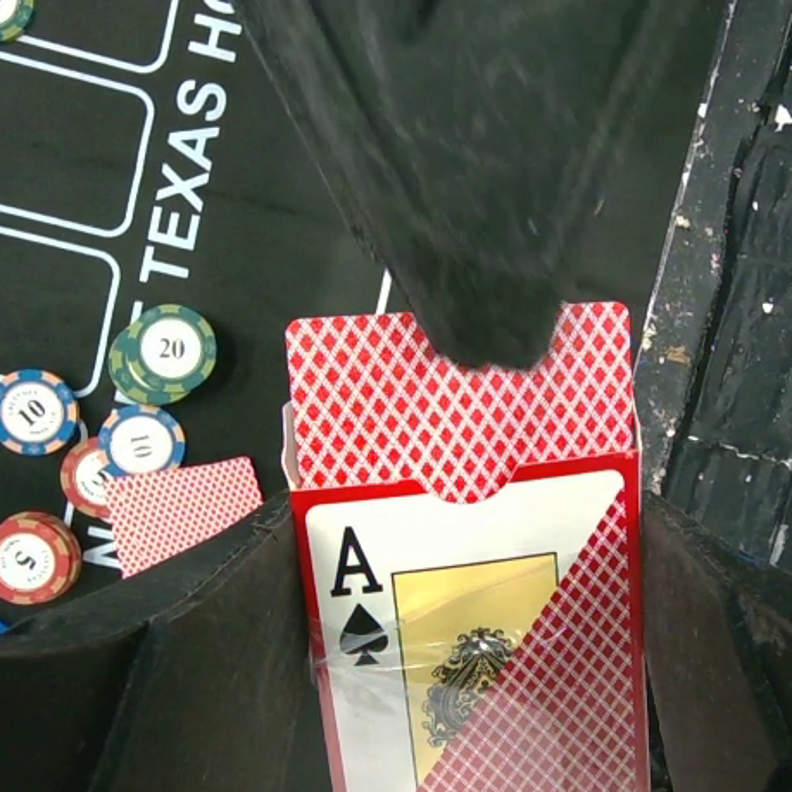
<question>From which side should air be blown at the green chip near <171, 340> to move it toward the photo's middle, right or left?</question>
<answer>left</answer>
<question>If objects were handed over in order from the top of the image to the bottom, which of the green chip near <171, 340> or the red-backed playing card near <171, 509> would be handed over first?</question>
<answer>the green chip</answer>
<question>Suppose a robot must pull the green chip near <171, 340>, not push it, so it ends up further off-centre in the image. Which side of the green chip near <171, 340> should the gripper hold, left or right?</question>
<answer>left</answer>
